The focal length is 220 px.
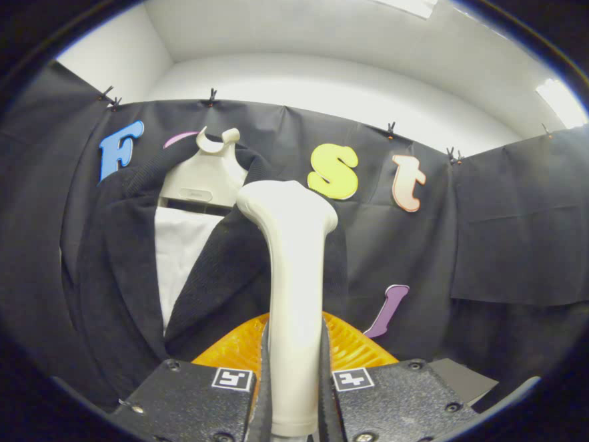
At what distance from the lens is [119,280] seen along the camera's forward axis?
19.0 cm

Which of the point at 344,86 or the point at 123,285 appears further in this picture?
the point at 344,86

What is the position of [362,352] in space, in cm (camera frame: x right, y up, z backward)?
(3.2, -7.0, -8.1)

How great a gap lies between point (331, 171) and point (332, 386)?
75.2cm

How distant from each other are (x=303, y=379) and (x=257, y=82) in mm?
1525

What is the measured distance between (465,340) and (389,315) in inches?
17.24

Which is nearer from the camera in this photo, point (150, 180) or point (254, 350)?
point (254, 350)

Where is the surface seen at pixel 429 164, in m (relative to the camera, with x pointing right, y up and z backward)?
(0.619, 0.308, -0.837)

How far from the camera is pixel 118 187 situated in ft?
0.775

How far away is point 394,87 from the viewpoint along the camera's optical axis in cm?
109.4

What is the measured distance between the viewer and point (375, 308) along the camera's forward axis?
72.3cm

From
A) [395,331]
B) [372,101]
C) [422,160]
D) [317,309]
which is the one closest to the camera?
[317,309]

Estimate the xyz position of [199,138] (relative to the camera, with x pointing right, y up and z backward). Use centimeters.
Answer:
(-14.0, 14.1, -28.0)

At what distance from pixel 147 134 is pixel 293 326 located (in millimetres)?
990

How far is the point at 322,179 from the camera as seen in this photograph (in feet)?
2.426

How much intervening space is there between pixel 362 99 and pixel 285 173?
0.829m

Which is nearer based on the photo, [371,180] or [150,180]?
[150,180]

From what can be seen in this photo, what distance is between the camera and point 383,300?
73.0 centimetres

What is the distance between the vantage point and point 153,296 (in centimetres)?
20.7

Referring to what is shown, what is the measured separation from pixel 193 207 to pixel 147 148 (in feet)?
2.322

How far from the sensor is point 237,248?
0.230 metres

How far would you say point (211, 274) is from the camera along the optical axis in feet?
0.701

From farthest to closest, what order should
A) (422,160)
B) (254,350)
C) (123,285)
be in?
(422,160), (123,285), (254,350)
